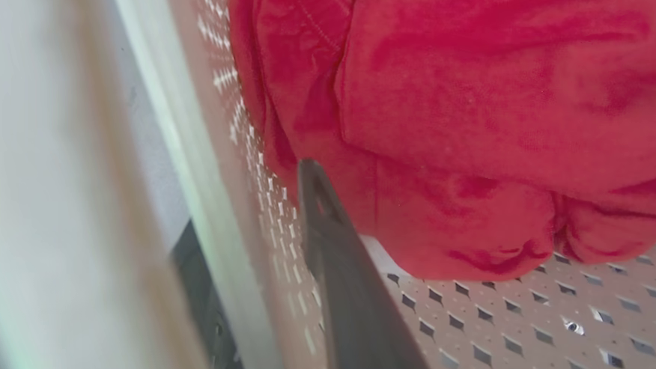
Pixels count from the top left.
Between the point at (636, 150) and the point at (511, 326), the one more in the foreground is the point at (636, 150).
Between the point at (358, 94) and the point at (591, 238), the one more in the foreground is the point at (358, 94).
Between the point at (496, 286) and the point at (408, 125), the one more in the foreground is the point at (408, 125).
